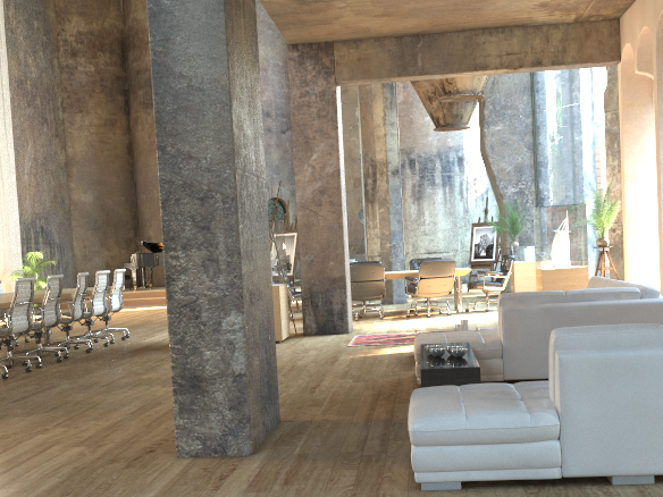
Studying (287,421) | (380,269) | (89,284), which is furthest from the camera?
(89,284)

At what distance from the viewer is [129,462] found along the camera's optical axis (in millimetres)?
5609

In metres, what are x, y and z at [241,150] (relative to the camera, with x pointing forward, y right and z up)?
(5.85, -0.53, 0.57)

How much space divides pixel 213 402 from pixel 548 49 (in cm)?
884

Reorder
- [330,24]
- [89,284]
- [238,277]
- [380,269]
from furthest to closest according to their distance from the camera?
[89,284], [380,269], [330,24], [238,277]

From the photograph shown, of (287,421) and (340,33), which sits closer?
(287,421)

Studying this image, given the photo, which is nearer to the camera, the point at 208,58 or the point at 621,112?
the point at 208,58

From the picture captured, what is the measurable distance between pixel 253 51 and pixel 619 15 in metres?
7.61

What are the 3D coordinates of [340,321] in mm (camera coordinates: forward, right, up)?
(13299, 113, -984)

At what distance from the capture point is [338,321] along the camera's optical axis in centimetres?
1330

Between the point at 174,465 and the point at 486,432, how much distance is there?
1.86 m

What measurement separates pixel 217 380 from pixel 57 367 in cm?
594

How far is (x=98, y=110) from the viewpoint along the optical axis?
28.2 m

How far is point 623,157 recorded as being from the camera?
42.7ft

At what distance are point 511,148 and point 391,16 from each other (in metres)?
7.94

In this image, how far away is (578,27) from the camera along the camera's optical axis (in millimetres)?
13007

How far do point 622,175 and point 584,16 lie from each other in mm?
2075

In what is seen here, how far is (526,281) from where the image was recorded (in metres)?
17.5

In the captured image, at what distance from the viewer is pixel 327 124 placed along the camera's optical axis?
43.6 feet

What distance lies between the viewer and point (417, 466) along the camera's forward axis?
15.0 feet

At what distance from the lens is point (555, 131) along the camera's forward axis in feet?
187

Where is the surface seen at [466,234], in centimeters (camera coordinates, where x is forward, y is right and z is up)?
(2677, 359, 36)

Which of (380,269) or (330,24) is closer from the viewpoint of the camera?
(330,24)
